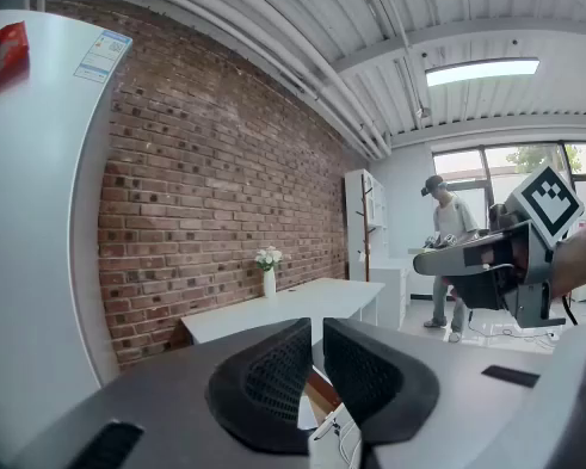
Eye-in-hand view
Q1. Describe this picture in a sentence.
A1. A gripper's dark jaws are in the foreground of a bright room with a brick wall, a white table holding a vase of flowers, and a person wearing a headset in the background.

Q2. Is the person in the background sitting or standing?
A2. The person is standing.

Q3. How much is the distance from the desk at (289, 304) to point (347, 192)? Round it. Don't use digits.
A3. one hundred fifty-seven centimetres

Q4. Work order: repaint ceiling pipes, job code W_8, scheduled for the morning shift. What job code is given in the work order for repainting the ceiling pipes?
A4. W_8

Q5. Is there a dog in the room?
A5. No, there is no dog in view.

